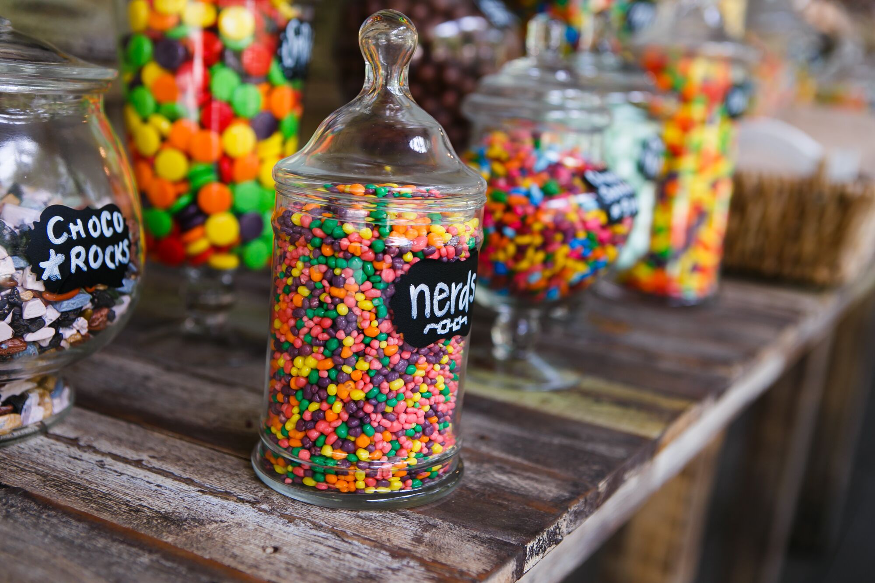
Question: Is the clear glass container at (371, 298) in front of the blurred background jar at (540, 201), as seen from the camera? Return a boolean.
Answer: True

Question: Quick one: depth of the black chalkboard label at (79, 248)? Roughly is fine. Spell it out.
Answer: Sixty-nine centimetres.

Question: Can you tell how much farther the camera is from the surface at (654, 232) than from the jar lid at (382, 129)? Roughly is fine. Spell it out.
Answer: Fifty-three centimetres.

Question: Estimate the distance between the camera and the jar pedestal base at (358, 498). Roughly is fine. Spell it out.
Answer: Sixty-seven centimetres.

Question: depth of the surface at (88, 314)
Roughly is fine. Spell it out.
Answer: Seventy-one centimetres.

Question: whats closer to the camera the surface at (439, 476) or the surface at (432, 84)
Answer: The surface at (439, 476).

